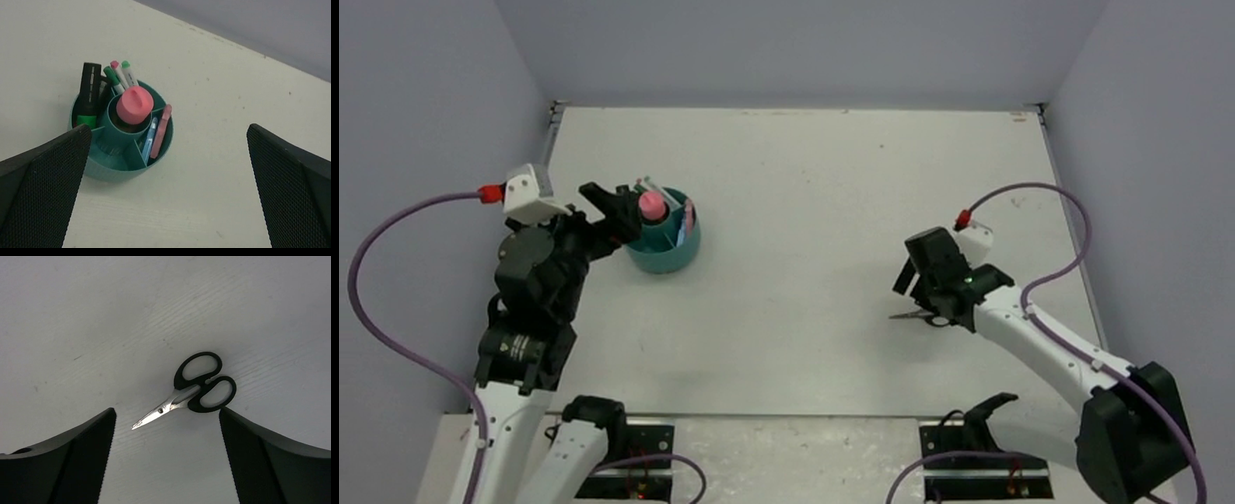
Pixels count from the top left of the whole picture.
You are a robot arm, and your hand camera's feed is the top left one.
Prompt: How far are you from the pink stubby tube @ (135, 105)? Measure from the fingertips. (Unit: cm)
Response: 17.8 cm.

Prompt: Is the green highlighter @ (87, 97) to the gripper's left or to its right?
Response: Left.

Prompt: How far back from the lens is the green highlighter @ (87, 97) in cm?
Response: 35.3 cm.

